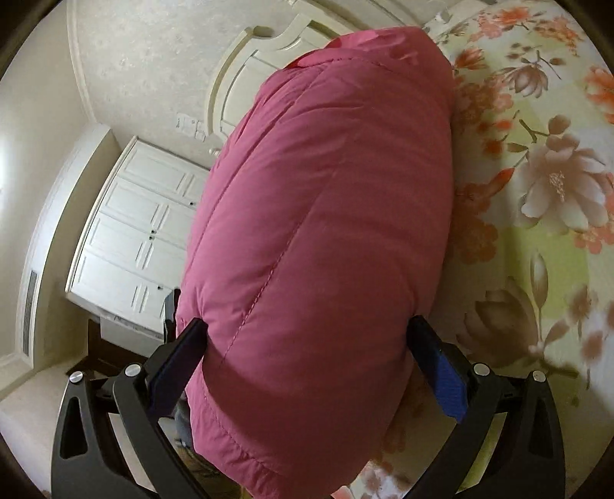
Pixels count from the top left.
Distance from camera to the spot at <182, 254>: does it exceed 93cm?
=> Yes.
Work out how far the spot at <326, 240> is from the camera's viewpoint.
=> 9.2cm.
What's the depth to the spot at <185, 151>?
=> 196.2cm.
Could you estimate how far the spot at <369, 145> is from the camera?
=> 10.2cm.
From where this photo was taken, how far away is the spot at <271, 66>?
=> 94.8cm.
